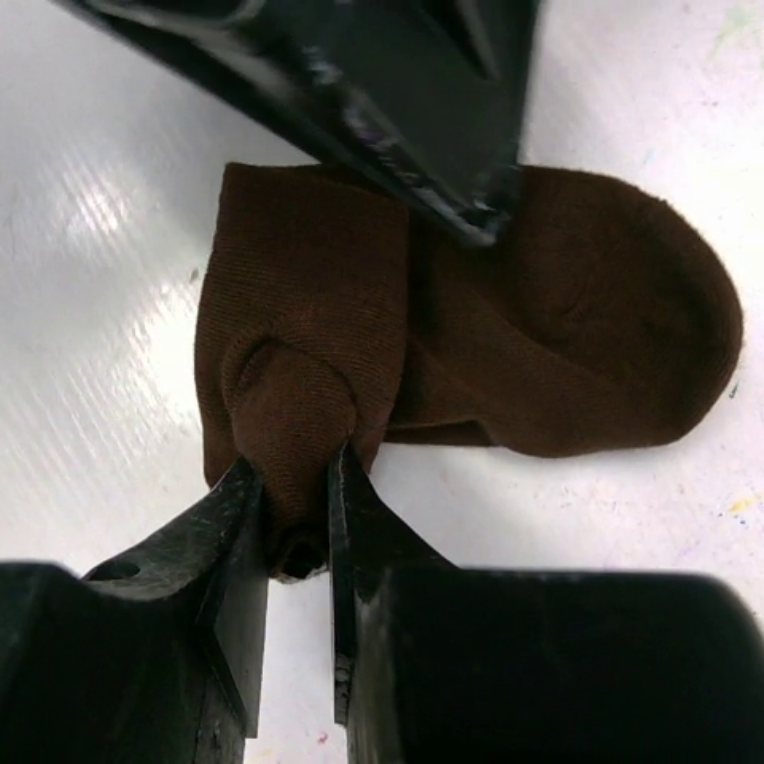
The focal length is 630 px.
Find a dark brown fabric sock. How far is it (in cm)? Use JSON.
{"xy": [586, 335], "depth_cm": 15.8}
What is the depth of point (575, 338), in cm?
15.8
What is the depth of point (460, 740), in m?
0.029
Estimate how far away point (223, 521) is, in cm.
9.4
